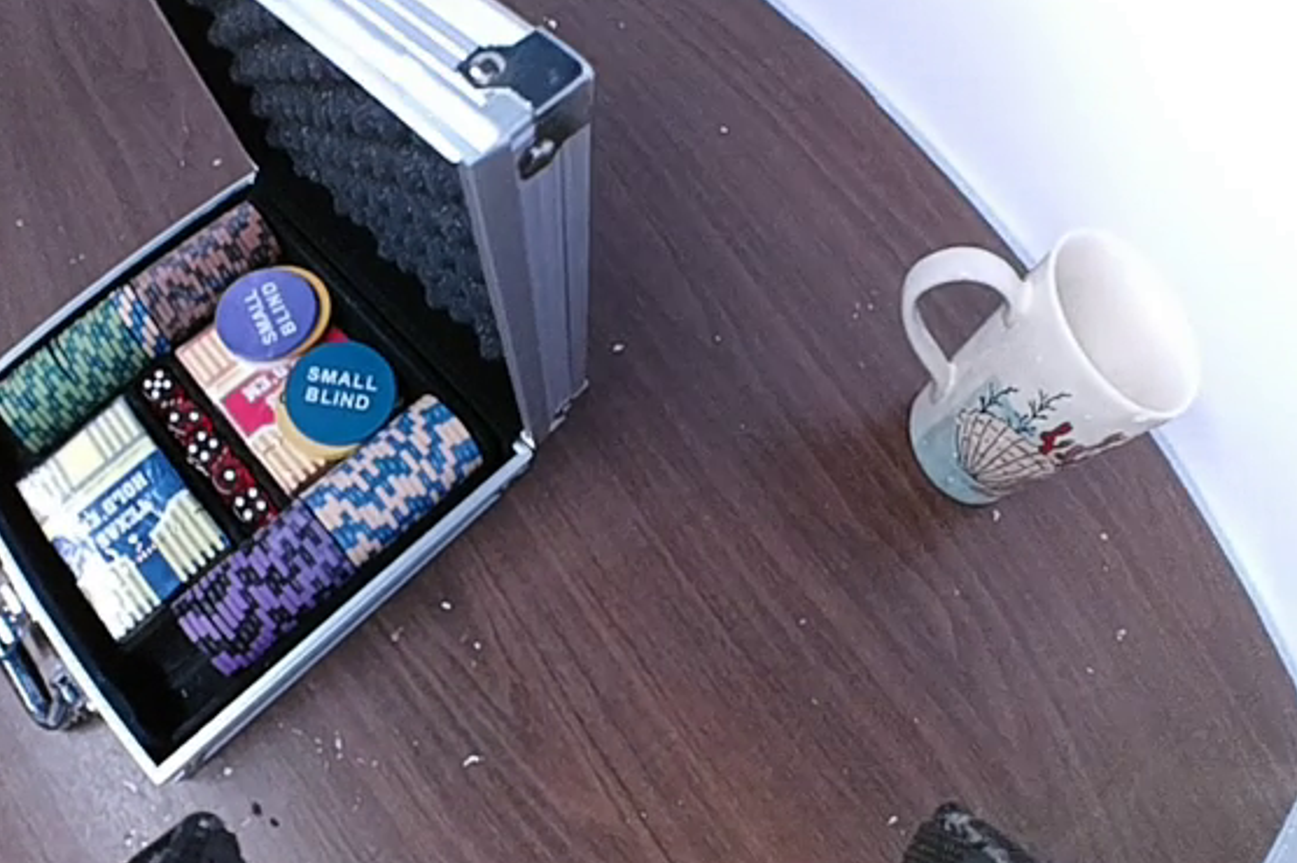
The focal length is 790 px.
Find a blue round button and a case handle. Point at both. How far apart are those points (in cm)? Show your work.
Blue round button: at (344, 386), depth ≈ 32.6 cm
Case handle: at (57, 705), depth ≈ 28.0 cm
Gap across the image ≈ 18.6 cm
Depth gap = 32.6 - 28.0 = 4.6 cm
Distance = √(gap across the image² + depth gap²) = √(18.6² + 4.6²) = 19.2 cm
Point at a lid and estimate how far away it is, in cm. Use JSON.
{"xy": [369, 78], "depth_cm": 13.4}
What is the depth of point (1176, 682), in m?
0.363
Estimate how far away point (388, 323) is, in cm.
33.7
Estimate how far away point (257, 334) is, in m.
0.326
